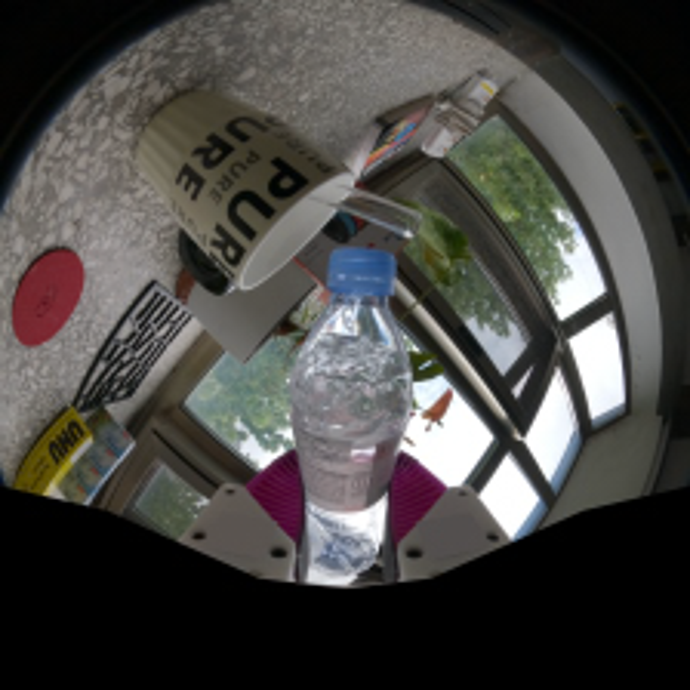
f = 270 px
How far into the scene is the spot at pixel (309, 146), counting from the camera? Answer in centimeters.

The camera is 9.9 cm from the spot at pixel (309, 146).

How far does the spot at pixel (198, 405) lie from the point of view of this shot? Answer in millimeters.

Maybe 679 mm.

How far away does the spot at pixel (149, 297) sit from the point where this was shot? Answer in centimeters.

Roughly 26.1 cm from the viewpoint.

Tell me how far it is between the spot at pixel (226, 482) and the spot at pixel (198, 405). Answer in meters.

About 0.236 m apart.

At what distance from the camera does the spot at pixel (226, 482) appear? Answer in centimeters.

Around 58.1 cm.

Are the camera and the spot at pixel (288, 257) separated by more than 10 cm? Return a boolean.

True

